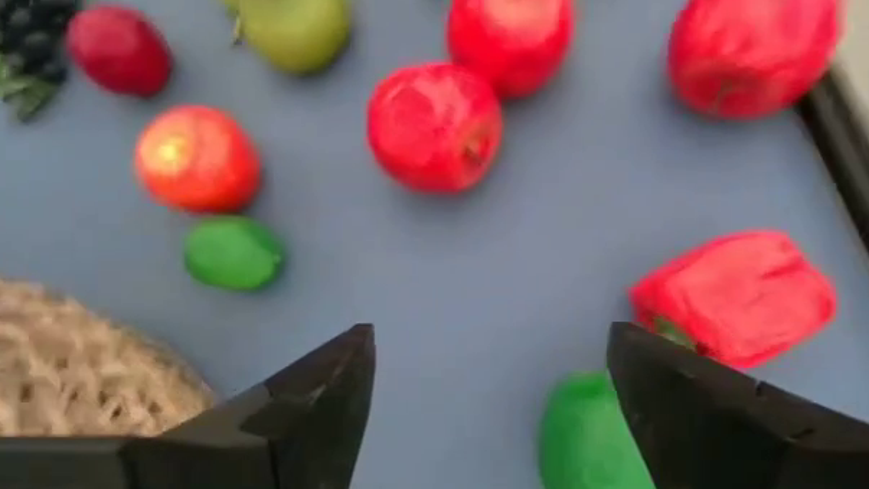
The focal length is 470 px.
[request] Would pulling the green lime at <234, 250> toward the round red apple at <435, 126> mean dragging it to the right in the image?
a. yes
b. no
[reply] a. yes
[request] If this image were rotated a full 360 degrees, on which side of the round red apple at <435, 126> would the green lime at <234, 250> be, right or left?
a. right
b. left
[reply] b. left
